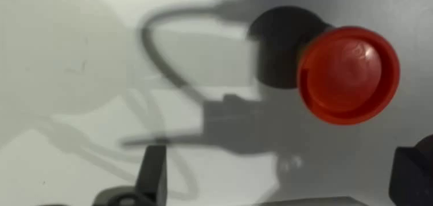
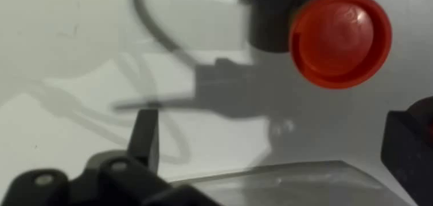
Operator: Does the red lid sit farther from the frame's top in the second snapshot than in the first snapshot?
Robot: no
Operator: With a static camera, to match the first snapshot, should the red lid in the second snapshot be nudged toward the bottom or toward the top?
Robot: toward the bottom
